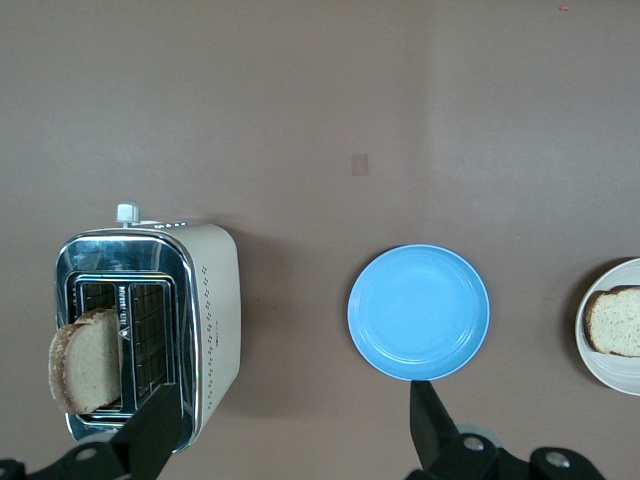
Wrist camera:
Query: If the bread slice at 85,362 were slid to the toaster, which way would it move in the image, down or up?
Result: Up
Query: The bread slice is the target. Does the blue plate at 418,300 need to go farther from the camera or closer to it to reach it? Answer with one word.
Result: Closer
Query: hey, in this photo is the bread slice on the left or right side of the blue plate at 418,300?
Result: Left
Query: To bring the blue plate at 418,300 to the toaster, is the motion to the right or to the left in the image?
Result: Left
Query: With the gripper camera view in mind, would the bread slice be wider than 10 cm?
Result: No
